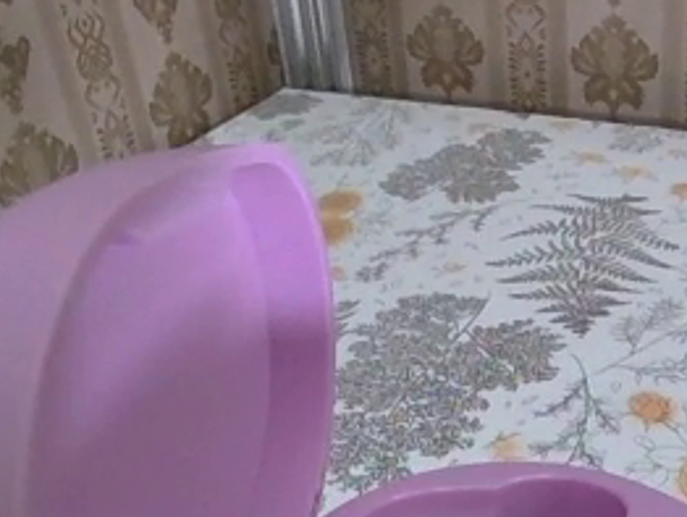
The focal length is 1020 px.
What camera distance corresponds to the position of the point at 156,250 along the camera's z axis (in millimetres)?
83

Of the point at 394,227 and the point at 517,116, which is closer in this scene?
the point at 394,227

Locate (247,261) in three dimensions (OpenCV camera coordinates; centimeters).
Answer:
(-0.9, 0.0, 9.7)

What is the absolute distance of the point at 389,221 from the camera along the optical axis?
0.617 m

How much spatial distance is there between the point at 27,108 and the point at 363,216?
0.720 feet

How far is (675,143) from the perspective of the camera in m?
0.670

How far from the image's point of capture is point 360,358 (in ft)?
1.610

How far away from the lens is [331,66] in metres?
0.880

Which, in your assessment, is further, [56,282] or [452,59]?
[452,59]

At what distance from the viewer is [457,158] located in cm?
69.1

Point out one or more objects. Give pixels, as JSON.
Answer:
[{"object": "open purple case", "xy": [127, 460]}]

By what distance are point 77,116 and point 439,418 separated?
0.376 m

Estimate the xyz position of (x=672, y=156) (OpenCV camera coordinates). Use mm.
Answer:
(214, -67, 653)

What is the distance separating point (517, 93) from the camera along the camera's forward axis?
81.1 cm

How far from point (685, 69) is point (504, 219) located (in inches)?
8.91

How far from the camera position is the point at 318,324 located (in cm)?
10.5

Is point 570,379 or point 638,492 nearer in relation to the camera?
point 638,492

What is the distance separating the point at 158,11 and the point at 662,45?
1.172 feet
